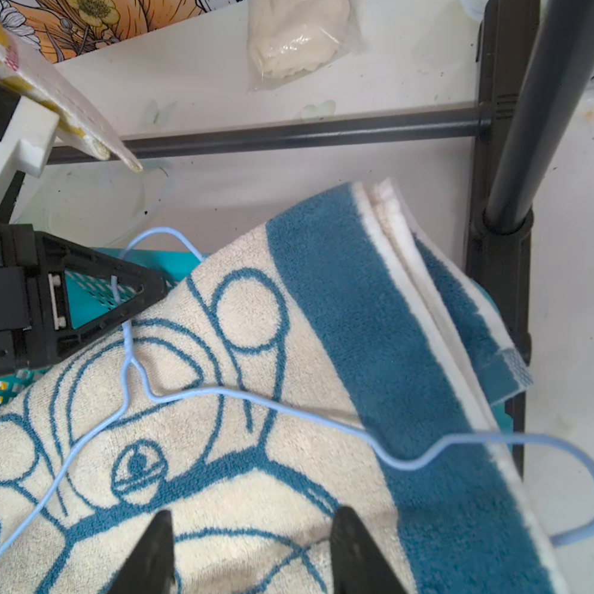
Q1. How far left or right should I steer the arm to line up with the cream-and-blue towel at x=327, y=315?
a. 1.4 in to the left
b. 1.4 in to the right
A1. b

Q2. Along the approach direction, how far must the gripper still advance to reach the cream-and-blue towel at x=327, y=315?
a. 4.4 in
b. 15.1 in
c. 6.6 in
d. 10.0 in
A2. a

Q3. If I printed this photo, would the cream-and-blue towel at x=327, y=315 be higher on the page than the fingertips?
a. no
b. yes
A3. b

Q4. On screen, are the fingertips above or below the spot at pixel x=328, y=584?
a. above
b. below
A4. a

